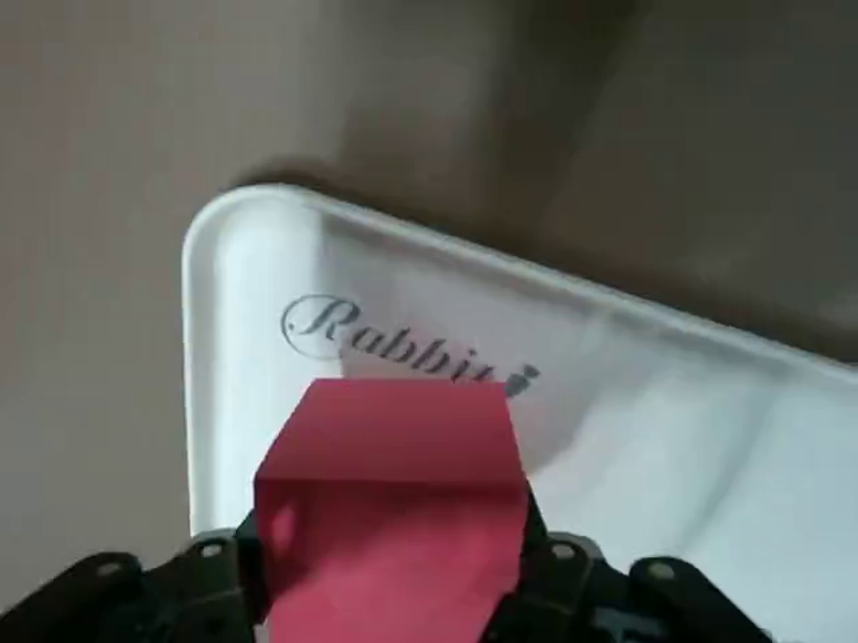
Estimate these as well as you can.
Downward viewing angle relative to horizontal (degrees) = 58
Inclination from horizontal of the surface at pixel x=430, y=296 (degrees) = 0
